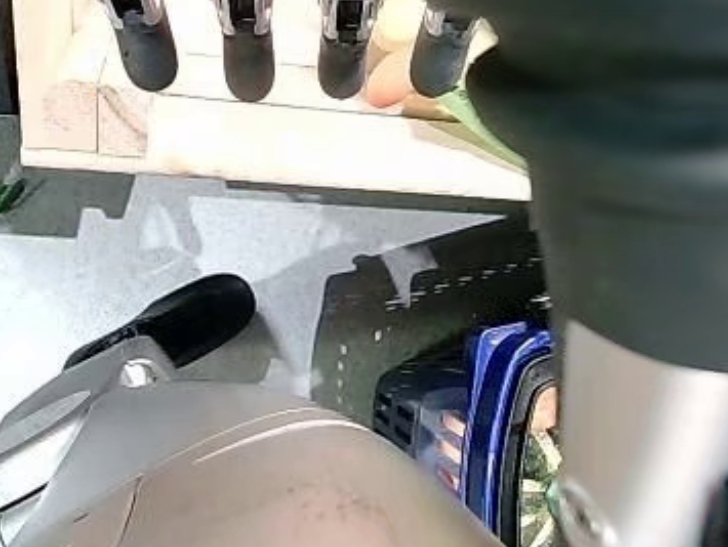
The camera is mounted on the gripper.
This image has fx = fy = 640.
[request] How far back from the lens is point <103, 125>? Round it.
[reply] about 22 cm
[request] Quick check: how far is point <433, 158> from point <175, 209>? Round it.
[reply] about 43 cm
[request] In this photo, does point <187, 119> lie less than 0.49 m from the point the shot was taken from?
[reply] yes
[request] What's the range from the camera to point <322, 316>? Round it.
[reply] about 69 cm
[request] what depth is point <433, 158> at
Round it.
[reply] about 28 cm
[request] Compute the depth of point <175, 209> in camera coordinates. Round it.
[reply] about 65 cm
